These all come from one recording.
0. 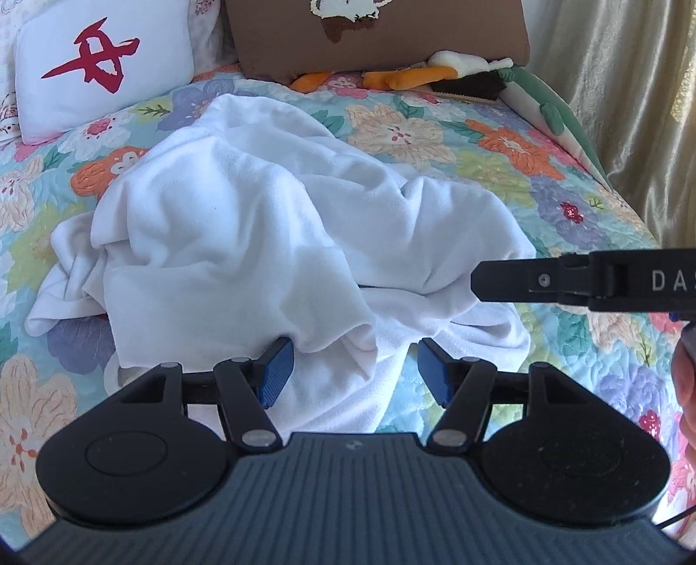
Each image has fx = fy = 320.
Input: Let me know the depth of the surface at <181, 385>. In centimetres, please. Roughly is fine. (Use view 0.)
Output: 8 cm
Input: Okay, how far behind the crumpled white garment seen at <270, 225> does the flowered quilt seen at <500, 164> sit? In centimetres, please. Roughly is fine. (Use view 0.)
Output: 28 cm
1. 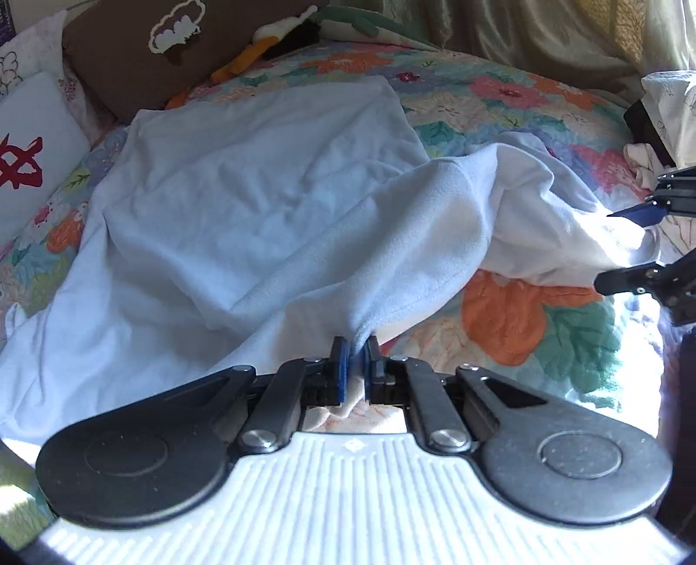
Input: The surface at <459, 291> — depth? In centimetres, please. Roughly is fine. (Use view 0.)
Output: 20 cm
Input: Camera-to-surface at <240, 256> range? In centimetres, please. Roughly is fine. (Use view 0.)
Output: 16 cm
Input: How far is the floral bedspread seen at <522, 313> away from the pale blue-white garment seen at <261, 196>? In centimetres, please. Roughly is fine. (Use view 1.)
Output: 27 cm
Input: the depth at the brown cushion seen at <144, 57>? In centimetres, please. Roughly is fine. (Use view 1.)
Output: 44 cm
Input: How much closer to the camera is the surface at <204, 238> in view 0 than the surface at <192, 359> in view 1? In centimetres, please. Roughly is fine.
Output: 5 cm
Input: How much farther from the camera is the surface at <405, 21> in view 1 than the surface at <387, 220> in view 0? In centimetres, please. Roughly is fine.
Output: 67 cm
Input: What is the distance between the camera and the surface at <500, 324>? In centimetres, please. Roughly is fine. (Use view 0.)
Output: 24 cm
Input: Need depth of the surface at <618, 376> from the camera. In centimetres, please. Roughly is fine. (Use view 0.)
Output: 23 cm
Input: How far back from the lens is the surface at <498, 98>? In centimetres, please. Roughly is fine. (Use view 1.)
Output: 47 cm
